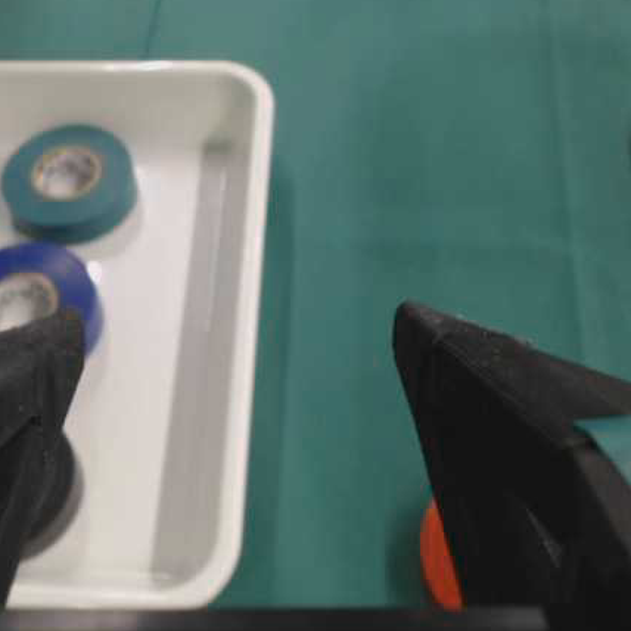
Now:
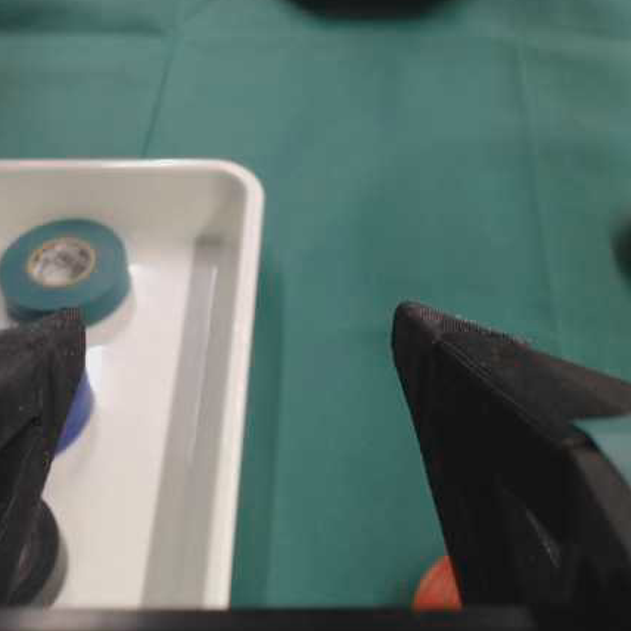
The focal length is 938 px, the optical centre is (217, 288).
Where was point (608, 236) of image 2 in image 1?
[628, 143]
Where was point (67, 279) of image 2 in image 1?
[72, 190]
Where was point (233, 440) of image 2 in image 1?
[244, 367]
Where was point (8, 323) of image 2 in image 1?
[14, 235]
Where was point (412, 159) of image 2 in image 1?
[427, 56]
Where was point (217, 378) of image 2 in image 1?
[227, 298]
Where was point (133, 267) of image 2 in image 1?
[140, 172]
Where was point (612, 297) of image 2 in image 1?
[629, 209]
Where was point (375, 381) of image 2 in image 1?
[385, 298]
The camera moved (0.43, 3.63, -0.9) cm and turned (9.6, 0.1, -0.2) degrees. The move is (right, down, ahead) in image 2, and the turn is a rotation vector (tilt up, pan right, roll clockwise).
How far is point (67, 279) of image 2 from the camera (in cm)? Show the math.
Same point in image 1: (72, 190)
Lens distortion: small
Corrected for the turn = (72, 190) rotated by (-9.6, -0.1, 0.2) degrees = (71, 347)
Shift in y = 347 − 279 = 68 px
Pixels from centre = 347 − 288 = 59 px
Depth = (focal length × move down − pixels from centre × move ahead) / shift = (938 × 3.63 − 59 × (-0.9)) / 68 = (3404.94 − (-53.1)) / 68 = 3458.04 / 68 = 50.9 cm
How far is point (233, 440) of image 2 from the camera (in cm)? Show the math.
Same point in image 1: (244, 367)
Lens distortion: small
Corrected for the turn = (244, 367) rotated by (-9.6, -0.1, 0.2) degrees = (243, 529)
Shift in y = 529 − 440 = 89 px
Pixels from centre = 529 − 288 = 241 px
Depth = (focal length × move down − pixels from centre × move ahead) / shift = (938 × 3.63 − 241 × (-0.9)) / 89 = (3404.94 − (-216.9)) / 89 = 3621.84 / 89 = 40.7 cm
